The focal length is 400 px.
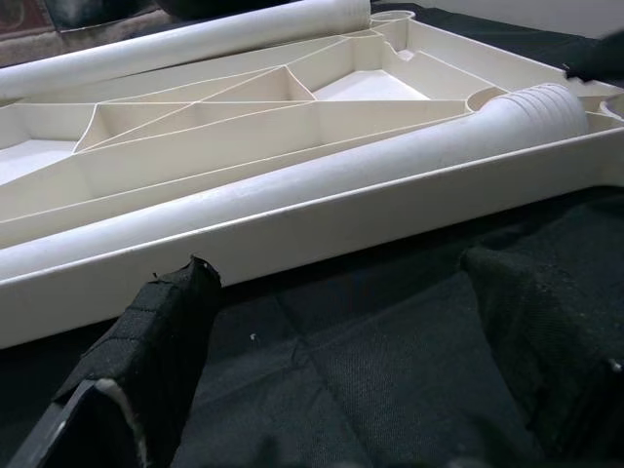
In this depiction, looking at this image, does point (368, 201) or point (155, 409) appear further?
point (368, 201)

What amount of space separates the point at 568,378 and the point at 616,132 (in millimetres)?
169

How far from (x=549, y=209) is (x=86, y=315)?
0.224 metres

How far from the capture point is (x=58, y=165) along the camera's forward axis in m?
0.220

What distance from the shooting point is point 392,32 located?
1.365ft

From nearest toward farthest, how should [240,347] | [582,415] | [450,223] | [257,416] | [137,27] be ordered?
[582,415] → [257,416] → [240,347] → [450,223] → [137,27]

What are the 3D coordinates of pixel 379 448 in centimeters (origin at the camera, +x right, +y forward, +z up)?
(2.2, 12.6, -7.0)

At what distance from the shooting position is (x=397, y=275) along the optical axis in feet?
0.593

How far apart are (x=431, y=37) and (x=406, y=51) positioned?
3.4cm

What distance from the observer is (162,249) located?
14.8cm

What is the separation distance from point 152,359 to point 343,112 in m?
0.217

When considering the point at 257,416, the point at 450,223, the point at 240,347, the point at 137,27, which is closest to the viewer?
the point at 257,416

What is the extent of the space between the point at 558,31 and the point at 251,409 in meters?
0.562

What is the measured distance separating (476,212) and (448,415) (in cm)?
9.8

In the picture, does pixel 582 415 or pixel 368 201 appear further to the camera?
pixel 368 201

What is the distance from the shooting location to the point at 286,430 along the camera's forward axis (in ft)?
0.438

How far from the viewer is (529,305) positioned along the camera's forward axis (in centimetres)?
7.4

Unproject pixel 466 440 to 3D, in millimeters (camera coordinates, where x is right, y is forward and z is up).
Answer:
(49, 125, -67)

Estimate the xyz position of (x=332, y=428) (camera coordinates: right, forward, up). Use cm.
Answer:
(0.7, 13.2, -6.7)

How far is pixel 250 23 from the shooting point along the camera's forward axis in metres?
0.382

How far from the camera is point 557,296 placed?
0.068 meters

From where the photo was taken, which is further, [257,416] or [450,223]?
[450,223]

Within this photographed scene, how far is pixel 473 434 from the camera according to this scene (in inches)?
4.95
